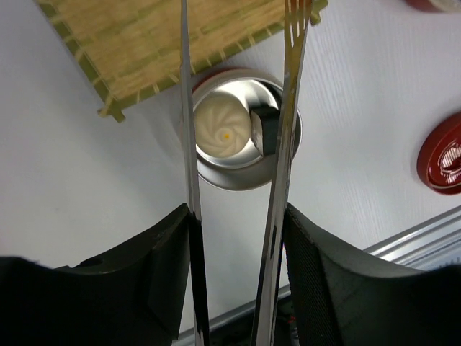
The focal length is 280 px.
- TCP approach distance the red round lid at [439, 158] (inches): 6.8
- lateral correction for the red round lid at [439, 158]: right
